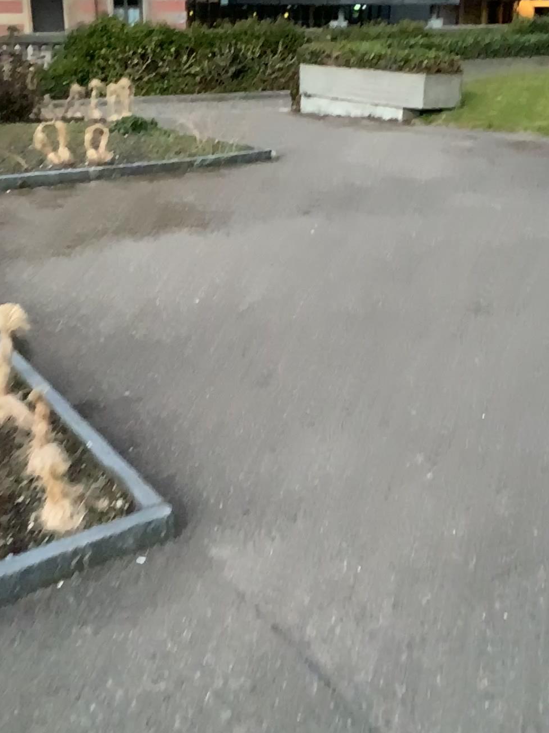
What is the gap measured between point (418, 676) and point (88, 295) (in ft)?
9.68

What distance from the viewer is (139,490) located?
271 cm

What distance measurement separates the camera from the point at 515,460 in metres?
2.93

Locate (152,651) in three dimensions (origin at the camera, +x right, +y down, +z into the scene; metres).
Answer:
(-0.29, 0.66, 2.16)

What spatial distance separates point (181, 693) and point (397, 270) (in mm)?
3133

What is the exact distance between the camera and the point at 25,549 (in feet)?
7.91

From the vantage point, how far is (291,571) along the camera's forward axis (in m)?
2.42

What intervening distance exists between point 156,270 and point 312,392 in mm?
1739

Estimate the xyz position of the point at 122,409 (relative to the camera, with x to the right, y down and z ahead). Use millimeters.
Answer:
(-559, 158, 3319)

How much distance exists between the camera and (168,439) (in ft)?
10.2

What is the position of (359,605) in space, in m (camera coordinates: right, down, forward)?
(0.21, 0.59, 2.29)

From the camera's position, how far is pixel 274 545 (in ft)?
8.30

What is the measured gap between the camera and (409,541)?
2527mm

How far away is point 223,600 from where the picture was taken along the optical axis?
7.63 feet

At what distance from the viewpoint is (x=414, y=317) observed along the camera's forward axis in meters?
4.16
